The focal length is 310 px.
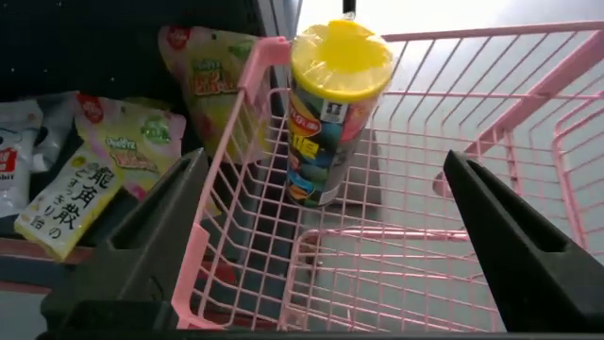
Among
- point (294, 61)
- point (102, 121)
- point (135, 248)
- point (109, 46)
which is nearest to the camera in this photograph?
point (135, 248)

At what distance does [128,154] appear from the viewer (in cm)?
38.3

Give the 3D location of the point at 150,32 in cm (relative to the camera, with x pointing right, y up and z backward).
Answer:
(-22.4, 20.8, -46.4)

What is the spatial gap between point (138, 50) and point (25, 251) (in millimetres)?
373

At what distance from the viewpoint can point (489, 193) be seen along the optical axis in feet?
0.308

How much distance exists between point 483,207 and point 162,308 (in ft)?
0.297

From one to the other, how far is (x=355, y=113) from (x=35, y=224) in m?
0.541

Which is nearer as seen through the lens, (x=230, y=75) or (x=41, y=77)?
(x=230, y=75)

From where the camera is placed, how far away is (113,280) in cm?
6.7

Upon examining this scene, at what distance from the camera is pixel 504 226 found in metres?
0.084

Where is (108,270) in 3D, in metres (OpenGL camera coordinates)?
(-0.043, -0.022, -0.070)

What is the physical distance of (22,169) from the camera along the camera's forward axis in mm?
531

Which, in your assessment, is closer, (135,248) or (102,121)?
(135,248)

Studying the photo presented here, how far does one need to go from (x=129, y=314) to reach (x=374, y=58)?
0.191 metres

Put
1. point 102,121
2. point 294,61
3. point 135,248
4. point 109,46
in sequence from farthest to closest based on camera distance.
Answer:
point 109,46 → point 102,121 → point 294,61 → point 135,248

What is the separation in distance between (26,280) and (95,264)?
44.80 inches

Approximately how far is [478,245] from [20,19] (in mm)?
682

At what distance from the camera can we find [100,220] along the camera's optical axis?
1.640 ft

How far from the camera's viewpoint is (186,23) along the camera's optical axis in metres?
0.434

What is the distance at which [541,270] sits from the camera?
0.071m

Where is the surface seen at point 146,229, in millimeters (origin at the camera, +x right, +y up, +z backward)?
(-41, -16, -82)

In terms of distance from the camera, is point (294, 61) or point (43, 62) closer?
point (294, 61)

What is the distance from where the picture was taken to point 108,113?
370mm
